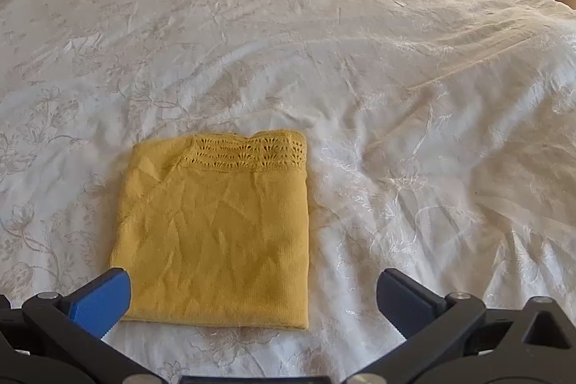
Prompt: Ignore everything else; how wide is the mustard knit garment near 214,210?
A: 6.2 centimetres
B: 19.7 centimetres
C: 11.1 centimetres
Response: B

